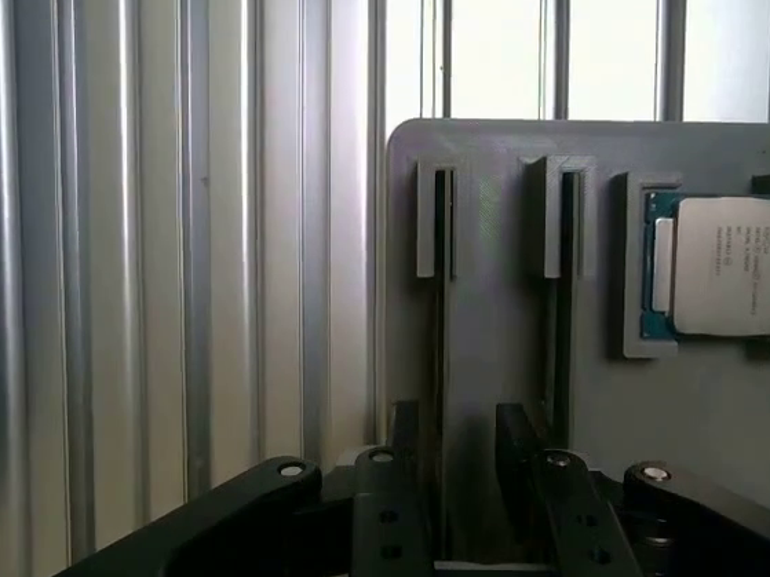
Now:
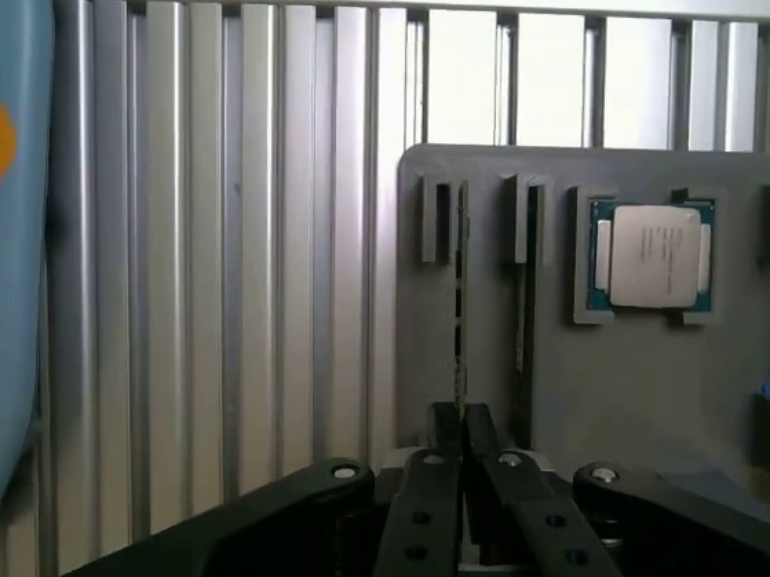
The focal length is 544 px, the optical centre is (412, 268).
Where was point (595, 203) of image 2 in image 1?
[652, 194]
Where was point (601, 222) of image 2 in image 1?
[660, 220]
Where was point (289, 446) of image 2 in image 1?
hidden
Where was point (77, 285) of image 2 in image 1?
out of view
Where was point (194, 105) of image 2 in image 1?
[143, 72]
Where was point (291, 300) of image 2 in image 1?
[264, 319]
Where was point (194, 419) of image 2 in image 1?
[144, 466]
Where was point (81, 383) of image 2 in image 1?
[3, 421]
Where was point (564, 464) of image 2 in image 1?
hidden
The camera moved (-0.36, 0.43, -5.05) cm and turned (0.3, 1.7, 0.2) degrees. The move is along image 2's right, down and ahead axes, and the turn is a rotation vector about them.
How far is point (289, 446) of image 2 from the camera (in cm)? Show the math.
Same point in image 1: hidden, so can't triangulate
Depth ~ 23.4 cm
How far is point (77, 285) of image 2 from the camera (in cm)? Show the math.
Same point in image 1: out of view, so can't triangulate
Depth ~ 22.8 cm
